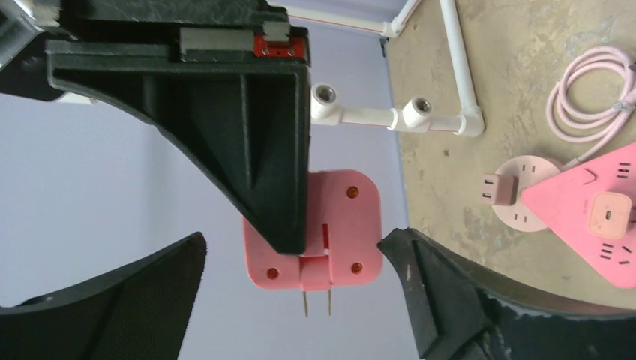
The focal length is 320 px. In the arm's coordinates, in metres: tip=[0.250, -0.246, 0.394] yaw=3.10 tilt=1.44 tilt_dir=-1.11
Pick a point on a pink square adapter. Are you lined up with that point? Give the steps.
Pink square adapter: pixel (341, 224)
Spot straight below the gripper: (305, 235)
Offset right in the image ≈ 0.006 m
Offset up in the image ≈ 0.004 m
Image right, in the arm's axes = (cos(yaw), sin(yaw)) = (cos(3.10), sin(3.10)) = (-0.999, 0.042)
Image up, in the arm's axes = (-sin(yaw), cos(yaw)) = (-0.042, -0.999)
Move = offset right × image right + offset up × image up = 0.006 × (-0.999, 0.042) + 0.004 × (-0.042, -0.999) = (-0.006, -0.004) m
Target = tip + move = (0.250, -0.246) + (-0.006, -0.004) = (0.244, -0.250) m
Length of the move = √((-0.006)² + (-0.004)²) = 0.007 m
Lined up (within 0.02 m)? 0.007 < 0.02, so yes
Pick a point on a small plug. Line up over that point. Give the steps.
Small plug: pixel (496, 189)
Spot straight below the gripper: (305, 235)
Offset right in the image ≈ -0.179 m (measured parallel to the ground, though from here the point appears right of the landing spot)
Offset up in the image ≈ 0.071 m
Image right, in the arm's axes = (cos(yaw), sin(yaw)) = (cos(3.10), sin(3.10)) = (-0.999, 0.042)
Image up, in the arm's axes = (-sin(yaw), cos(yaw)) = (-0.042, -0.999)
Move = offset right × image right + offset up × image up = -0.179 × (-0.999, 0.042) + 0.071 × (-0.042, -0.999) = (0.176, -0.078) m
Target = tip + move = (0.250, -0.246) + (0.176, -0.078) = (0.426, -0.324) m
Length of the move = √(0.176² + (-0.078)²) = 0.193 m
Lined up before moving (within 0.02 m)? 0.193 ≥ 0.02, so no
